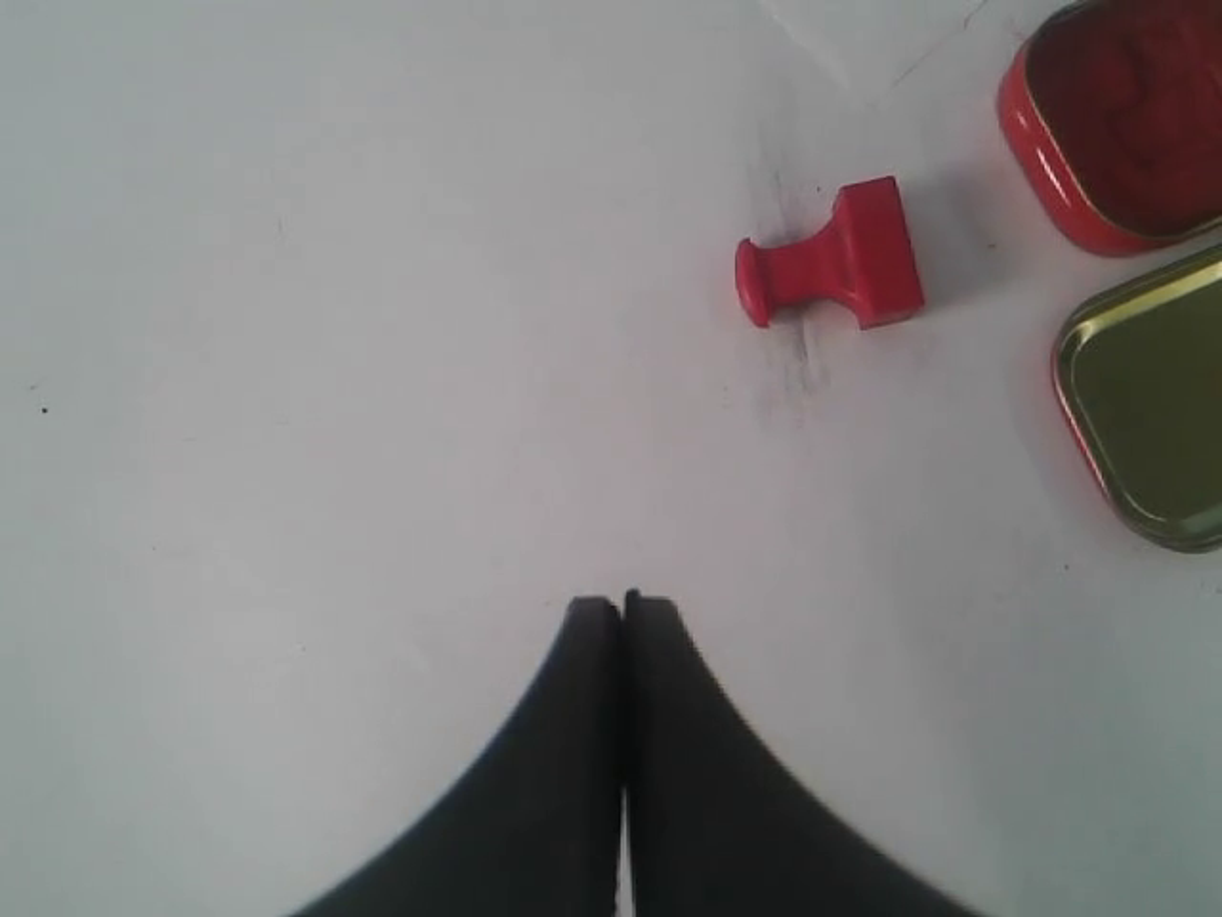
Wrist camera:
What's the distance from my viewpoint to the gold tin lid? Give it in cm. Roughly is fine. 30 centimeters.
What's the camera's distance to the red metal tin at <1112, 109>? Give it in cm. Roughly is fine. 31 centimeters.
